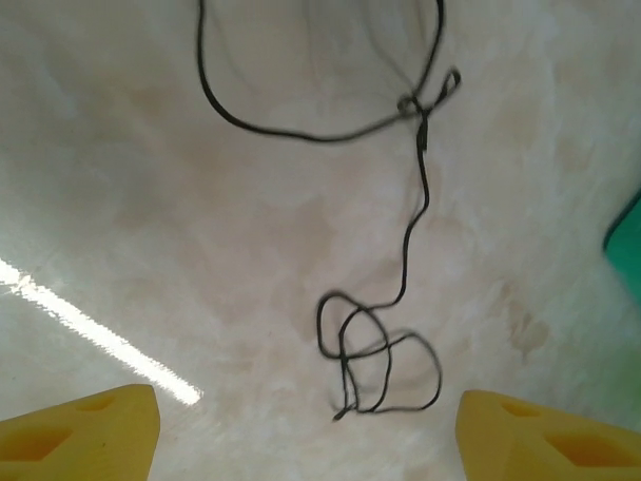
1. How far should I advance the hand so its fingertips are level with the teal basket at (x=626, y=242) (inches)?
5.8 inches
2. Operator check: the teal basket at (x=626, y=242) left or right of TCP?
Right
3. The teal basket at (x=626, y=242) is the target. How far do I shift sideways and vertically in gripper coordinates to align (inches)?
Right: 7.2 inches; down: 1.0 inches
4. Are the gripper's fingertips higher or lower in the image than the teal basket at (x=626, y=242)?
Lower
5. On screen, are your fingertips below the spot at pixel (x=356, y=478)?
No
